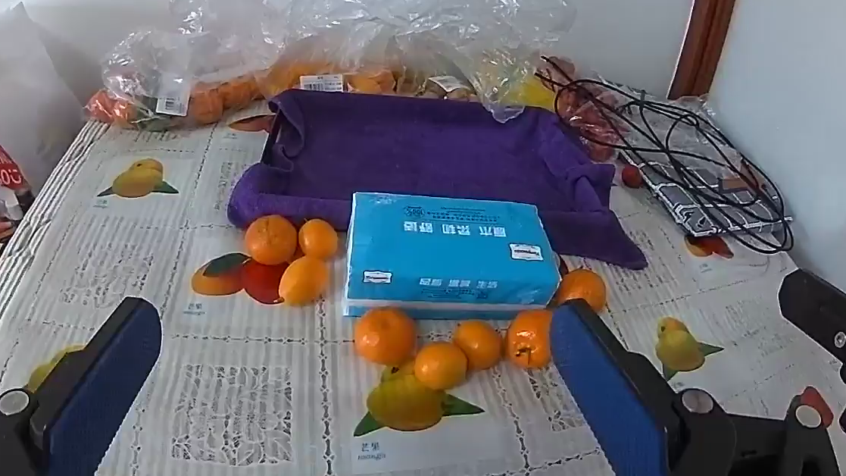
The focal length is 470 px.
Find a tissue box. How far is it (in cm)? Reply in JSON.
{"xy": [425, 256], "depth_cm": 31.7}
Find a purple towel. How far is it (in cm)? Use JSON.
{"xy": [332, 146], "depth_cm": 52.0}
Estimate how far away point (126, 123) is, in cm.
52.0
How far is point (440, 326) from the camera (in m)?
0.336
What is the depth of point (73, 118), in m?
0.585
